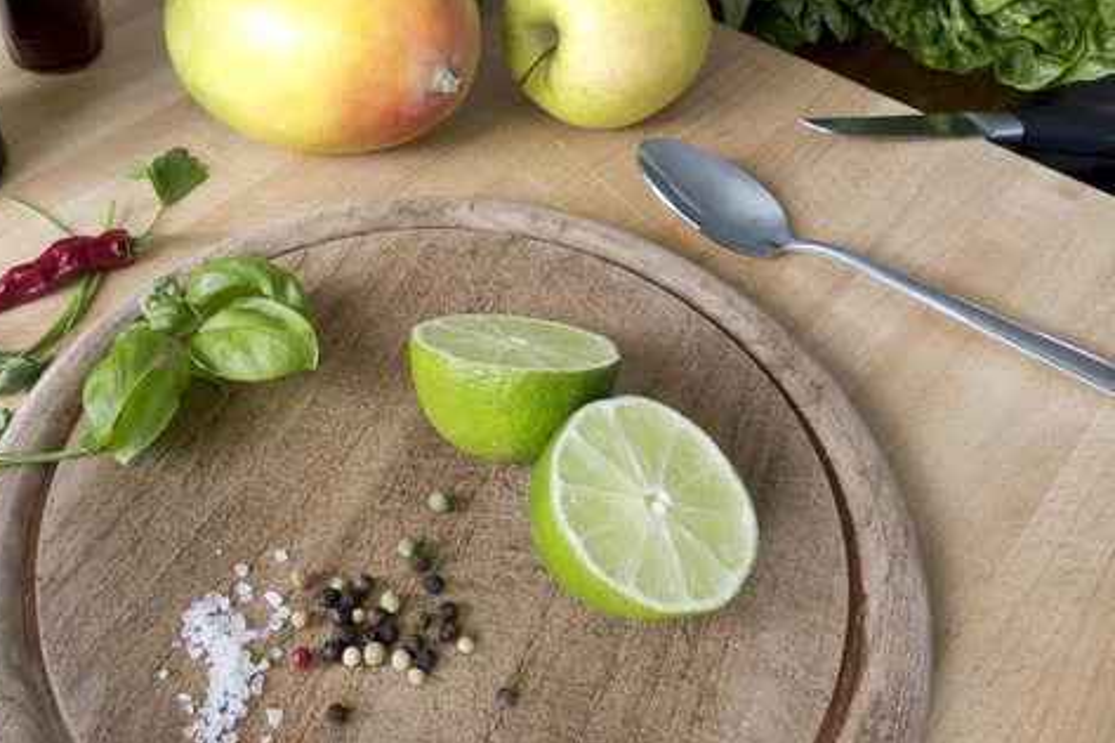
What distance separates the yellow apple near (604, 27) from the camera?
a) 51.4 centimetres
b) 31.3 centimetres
a)
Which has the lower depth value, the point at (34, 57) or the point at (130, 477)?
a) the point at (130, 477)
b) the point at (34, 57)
a)
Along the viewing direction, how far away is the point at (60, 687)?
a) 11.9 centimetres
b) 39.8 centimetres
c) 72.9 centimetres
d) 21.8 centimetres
b)
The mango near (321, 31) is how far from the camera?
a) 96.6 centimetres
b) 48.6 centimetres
b)
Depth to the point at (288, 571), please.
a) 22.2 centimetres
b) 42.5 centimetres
b)
